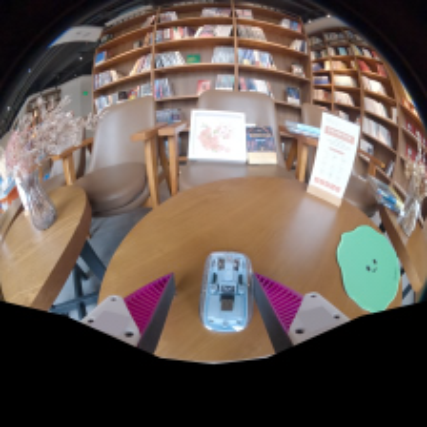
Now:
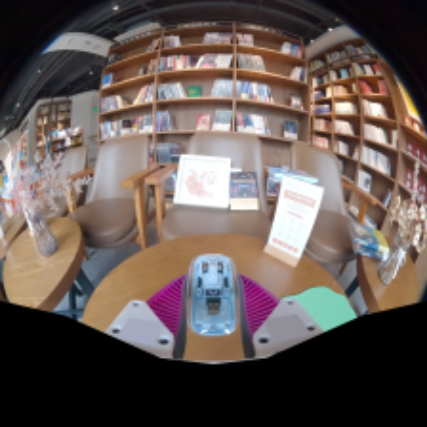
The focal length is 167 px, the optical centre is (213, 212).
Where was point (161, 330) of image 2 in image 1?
on the gripper
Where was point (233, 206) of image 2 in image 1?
[251, 160]
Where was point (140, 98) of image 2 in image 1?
[136, 69]
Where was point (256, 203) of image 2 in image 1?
[274, 156]
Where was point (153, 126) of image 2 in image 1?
[152, 94]
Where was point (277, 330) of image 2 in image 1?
on the gripper
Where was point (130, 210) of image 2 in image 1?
[139, 171]
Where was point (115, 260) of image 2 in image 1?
[121, 232]
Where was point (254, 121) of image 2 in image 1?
[257, 85]
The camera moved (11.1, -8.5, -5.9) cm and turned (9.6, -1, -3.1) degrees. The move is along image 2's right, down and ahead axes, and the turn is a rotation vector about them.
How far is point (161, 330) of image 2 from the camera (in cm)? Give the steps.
Same point in image 1: it moves with the camera, so can't triangulate
Estimated depth ≈ 7.0 cm
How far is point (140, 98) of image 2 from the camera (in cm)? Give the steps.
Same point in image 1: (136, 69)
Lens distortion: too large to triangulate
Estimated depth ≈ 146.1 cm
